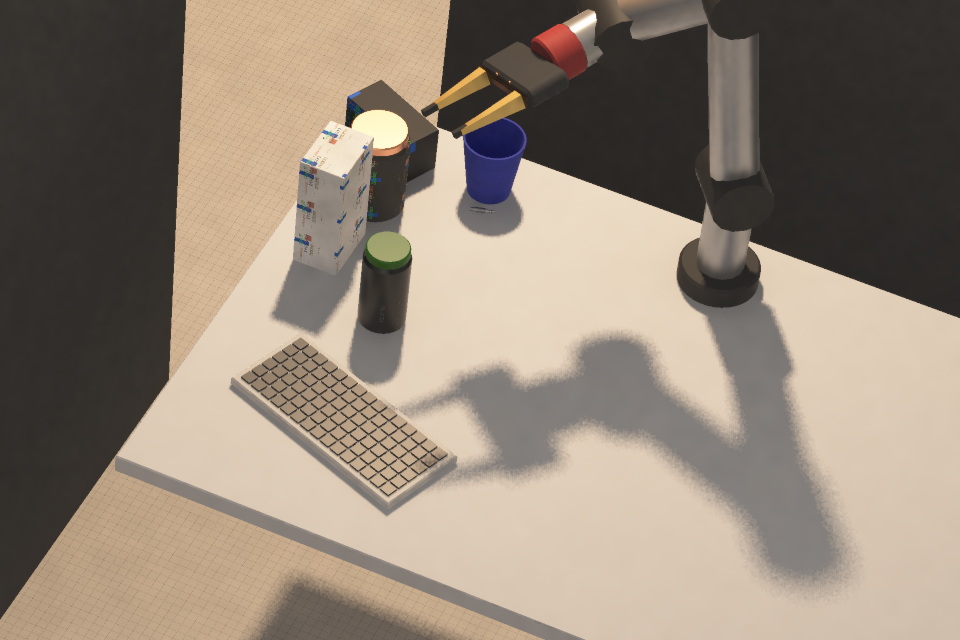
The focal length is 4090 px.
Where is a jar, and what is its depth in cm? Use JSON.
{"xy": [384, 283], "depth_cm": 551.0}
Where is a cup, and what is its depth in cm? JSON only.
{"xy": [493, 160], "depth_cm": 570.3}
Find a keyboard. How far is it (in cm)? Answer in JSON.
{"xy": [344, 420], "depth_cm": 544.7}
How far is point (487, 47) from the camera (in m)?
6.223
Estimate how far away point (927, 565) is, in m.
5.379
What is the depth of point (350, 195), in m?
5.581
